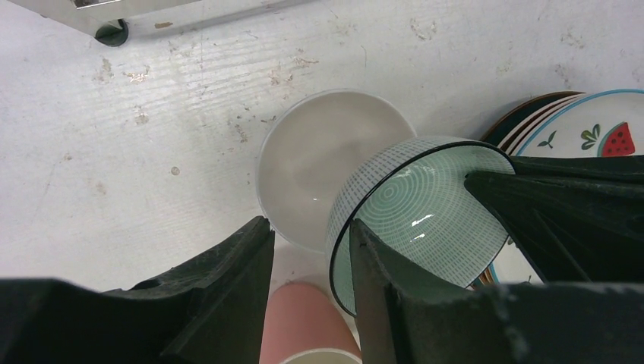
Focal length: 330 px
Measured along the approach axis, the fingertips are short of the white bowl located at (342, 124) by thirteen centimetres.
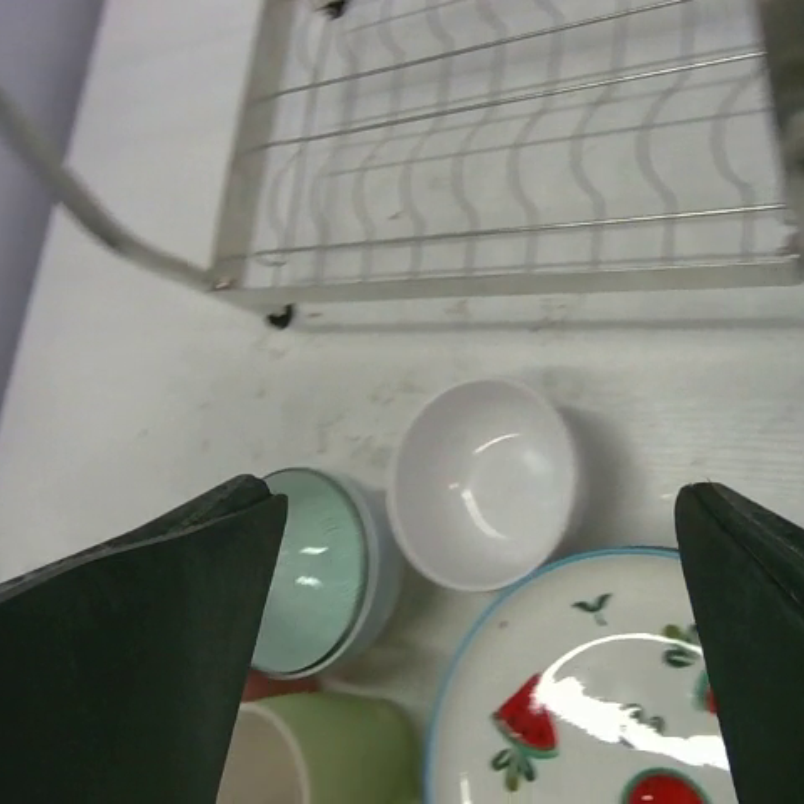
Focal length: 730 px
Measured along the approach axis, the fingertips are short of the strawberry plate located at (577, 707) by two centimetres.
